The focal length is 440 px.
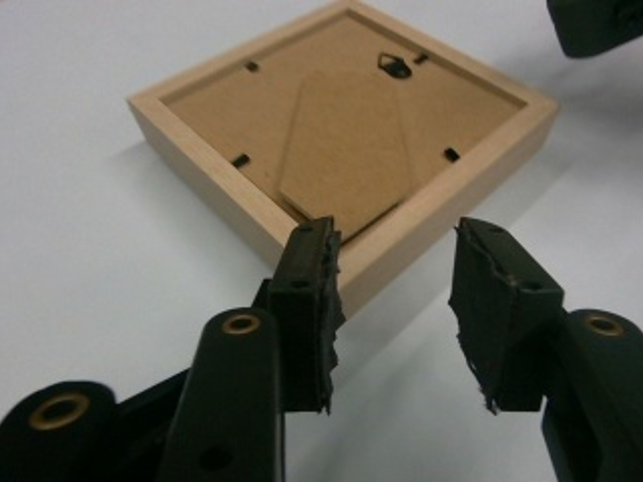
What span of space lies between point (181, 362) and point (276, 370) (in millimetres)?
93

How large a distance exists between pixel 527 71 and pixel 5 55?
287 mm

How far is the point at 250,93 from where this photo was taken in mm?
181

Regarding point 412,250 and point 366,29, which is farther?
point 366,29

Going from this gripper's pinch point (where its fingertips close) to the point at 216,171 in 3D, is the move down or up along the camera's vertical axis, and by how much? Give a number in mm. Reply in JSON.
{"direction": "up", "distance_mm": 31}

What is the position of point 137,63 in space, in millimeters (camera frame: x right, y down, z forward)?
(-99, -97, 245)

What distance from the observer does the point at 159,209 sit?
0.182 metres

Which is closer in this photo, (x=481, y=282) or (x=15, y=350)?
(x=481, y=282)

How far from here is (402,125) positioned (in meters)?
0.158

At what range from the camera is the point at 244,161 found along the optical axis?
0.513ft

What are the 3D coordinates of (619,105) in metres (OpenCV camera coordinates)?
(0.149, -0.068, 0.206)

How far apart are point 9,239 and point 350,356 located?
14.0cm

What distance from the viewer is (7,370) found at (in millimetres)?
146

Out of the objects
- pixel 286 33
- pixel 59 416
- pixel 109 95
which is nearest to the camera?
pixel 59 416

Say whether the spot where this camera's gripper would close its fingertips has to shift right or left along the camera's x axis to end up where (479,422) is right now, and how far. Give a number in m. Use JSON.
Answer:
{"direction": "right", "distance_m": 0.028}

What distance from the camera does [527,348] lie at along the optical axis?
2.85 inches

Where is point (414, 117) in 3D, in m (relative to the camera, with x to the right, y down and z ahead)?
(0.036, -0.048, 0.166)

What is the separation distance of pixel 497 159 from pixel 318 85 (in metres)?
0.076

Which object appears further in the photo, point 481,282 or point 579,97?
point 579,97

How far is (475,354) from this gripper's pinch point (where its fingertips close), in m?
0.032

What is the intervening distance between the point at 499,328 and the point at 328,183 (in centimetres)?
7.8

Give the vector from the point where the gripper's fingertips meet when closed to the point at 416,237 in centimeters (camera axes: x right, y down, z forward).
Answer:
(1.3, -0.9, 2.8)

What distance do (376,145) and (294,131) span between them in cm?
3.0

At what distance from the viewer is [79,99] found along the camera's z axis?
0.750ft

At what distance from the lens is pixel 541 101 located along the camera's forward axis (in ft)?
0.536

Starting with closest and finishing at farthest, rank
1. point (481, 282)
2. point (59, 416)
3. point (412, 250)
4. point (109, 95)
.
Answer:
point (59, 416) < point (481, 282) < point (412, 250) < point (109, 95)

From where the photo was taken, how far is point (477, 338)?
86mm
